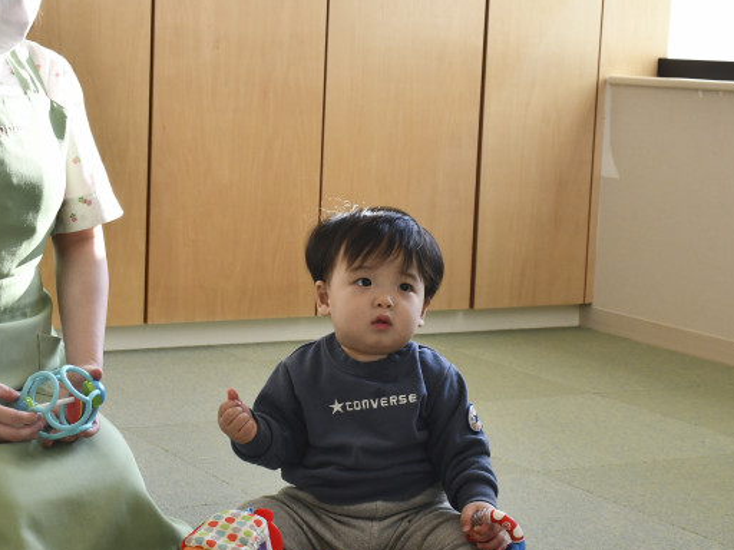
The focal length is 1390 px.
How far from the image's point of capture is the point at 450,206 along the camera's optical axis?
158 inches

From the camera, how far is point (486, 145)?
13.2 ft

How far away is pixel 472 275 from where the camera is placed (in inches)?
161

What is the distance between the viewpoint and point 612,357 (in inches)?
151

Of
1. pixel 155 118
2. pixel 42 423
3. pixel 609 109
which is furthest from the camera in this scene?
pixel 609 109

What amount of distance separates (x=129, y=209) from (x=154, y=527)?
1.66 m

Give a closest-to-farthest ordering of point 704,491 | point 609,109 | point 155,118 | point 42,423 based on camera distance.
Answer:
point 42,423 < point 704,491 < point 155,118 < point 609,109

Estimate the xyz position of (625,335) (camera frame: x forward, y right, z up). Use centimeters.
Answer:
(416, 77, -18)

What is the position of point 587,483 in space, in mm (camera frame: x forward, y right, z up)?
(2602, 410, -389)

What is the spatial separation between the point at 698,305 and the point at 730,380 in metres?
0.36

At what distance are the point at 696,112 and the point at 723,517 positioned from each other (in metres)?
1.73

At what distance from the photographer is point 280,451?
2019 mm

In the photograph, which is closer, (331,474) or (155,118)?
(331,474)

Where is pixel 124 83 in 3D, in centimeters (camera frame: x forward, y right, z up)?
(350, -62, 49)

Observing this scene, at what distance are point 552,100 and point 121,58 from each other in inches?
52.4

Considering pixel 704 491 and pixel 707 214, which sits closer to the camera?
pixel 704 491

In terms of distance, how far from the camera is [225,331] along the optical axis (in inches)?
149

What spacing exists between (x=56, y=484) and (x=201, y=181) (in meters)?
1.83

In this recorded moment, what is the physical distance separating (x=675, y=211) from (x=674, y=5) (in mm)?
716

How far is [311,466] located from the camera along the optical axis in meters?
2.04

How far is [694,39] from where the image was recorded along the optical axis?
428 centimetres

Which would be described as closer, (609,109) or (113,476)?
(113,476)

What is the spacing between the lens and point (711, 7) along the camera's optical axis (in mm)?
4239
